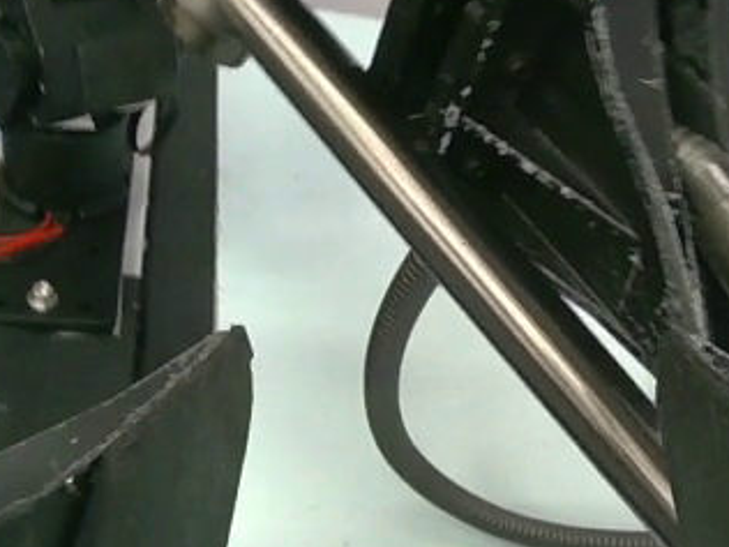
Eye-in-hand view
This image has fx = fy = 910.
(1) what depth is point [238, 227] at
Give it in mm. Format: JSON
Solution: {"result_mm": 546}
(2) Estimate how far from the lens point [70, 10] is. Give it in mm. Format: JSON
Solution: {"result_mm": 414}
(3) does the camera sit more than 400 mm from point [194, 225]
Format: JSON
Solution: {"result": true}
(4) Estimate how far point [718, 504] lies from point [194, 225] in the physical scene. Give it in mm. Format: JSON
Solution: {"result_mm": 463}
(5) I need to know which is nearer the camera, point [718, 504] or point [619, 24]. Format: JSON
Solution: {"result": "point [718, 504]"}
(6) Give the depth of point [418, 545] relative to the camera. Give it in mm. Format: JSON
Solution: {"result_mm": 424}
